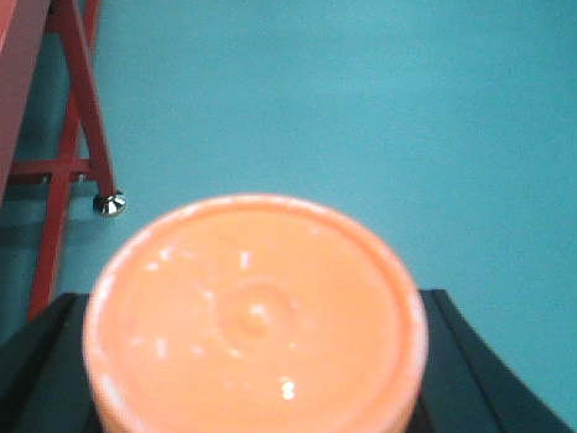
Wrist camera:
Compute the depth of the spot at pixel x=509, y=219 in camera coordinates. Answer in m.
approx. 1.54 meters
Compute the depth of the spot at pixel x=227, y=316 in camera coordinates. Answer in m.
approx. 0.10 meters
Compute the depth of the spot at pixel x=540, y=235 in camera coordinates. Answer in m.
approx. 1.52 meters
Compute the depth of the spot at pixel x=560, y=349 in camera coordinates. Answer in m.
approx. 1.35 meters
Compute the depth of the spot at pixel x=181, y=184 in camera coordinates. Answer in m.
approx. 1.55 meters
